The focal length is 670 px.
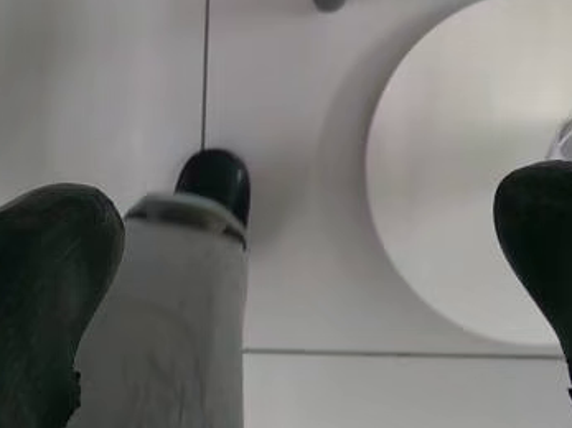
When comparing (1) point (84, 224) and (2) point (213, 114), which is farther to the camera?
(2) point (213, 114)

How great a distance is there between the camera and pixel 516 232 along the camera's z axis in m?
0.101

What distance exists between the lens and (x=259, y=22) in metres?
0.599

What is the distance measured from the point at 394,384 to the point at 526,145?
248mm

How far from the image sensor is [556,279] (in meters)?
0.093

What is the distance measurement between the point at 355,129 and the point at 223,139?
0.398 feet

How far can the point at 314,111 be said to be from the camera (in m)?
0.611

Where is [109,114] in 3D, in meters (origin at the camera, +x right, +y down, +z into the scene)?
(-0.163, -0.092, 0.602)

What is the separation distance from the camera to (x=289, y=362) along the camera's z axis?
2.076 ft

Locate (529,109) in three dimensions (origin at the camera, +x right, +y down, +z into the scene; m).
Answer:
(0.217, -0.094, 0.598)

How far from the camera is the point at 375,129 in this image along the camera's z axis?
1.952 feet

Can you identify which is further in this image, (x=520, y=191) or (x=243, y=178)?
(x=243, y=178)

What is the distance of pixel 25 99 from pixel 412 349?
42.3 centimetres

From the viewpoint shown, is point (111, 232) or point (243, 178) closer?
point (111, 232)

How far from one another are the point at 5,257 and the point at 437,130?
21.98 inches

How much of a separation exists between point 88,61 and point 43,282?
565mm

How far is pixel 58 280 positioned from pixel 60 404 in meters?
0.015

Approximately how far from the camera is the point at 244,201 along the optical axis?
586 millimetres

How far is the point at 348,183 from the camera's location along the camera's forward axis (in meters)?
0.613

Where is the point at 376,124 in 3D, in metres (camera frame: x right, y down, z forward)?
(0.081, -0.081, 0.595)

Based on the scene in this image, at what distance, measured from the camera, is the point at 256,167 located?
2.004ft
